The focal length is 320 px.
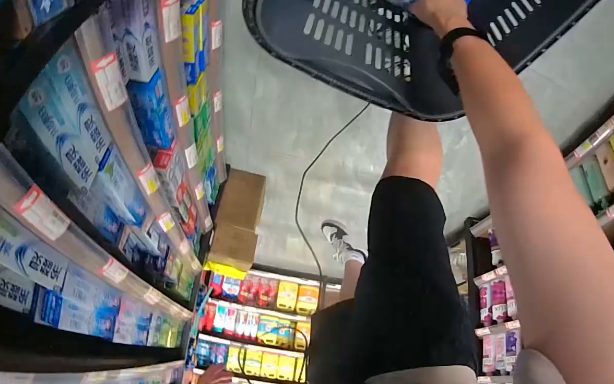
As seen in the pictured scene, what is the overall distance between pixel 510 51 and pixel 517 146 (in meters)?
0.37

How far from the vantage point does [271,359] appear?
7.908 feet

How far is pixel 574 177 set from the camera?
35.02 inches

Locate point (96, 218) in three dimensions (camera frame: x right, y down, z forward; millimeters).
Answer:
(-390, 52, 502)

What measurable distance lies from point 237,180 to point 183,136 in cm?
69.7

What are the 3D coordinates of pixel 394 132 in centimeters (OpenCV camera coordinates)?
(18.5, -12.6, 65.3)

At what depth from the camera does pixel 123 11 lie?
0.38 metres

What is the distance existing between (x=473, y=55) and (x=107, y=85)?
467 mm

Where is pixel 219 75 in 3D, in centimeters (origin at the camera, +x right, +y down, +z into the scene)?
(-27.9, -35.9, 93.7)

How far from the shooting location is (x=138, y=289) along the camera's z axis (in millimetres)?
620

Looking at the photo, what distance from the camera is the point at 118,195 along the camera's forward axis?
504mm

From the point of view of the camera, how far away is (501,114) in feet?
0.83

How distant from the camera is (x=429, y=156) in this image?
23.82 inches

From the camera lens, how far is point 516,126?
23.4 cm

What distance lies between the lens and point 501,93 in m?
0.26
